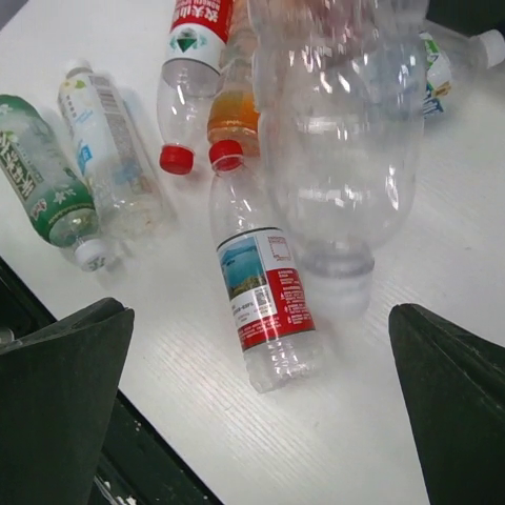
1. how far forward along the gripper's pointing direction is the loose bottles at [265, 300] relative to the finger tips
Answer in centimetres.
11.7 cm
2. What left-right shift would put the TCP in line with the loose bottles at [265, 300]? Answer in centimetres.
right by 0.2 cm
